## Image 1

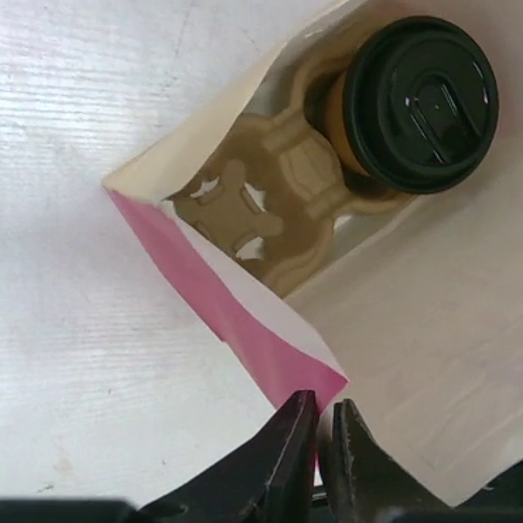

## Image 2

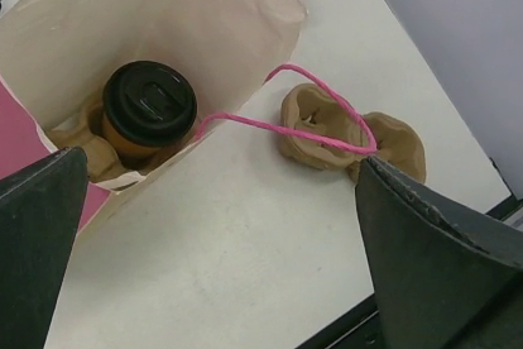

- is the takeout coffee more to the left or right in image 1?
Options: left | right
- right
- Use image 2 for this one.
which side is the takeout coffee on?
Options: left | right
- left
